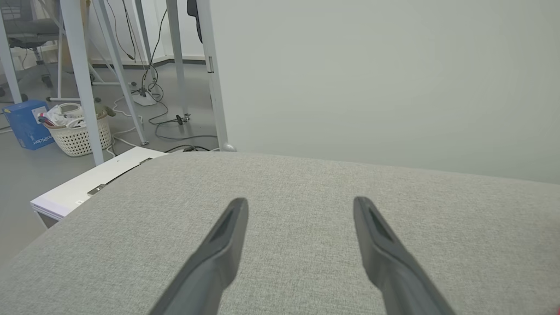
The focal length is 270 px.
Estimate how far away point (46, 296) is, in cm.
20.7
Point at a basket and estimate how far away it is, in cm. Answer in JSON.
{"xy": [77, 132], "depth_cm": 109.7}
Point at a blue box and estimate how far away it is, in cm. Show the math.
Position in the image: (27, 123)
Edges: (23, 102), (38, 148)
Apparent size = √((38 − 23)² + (148 − 102)²) = 48 px
True size ≈ 21.6 cm
Depth = focal length × true size ÷ apparent size = 270 × 21.6 ÷ 48 = 121.5 cm
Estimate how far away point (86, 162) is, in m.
1.129
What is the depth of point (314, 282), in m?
0.210
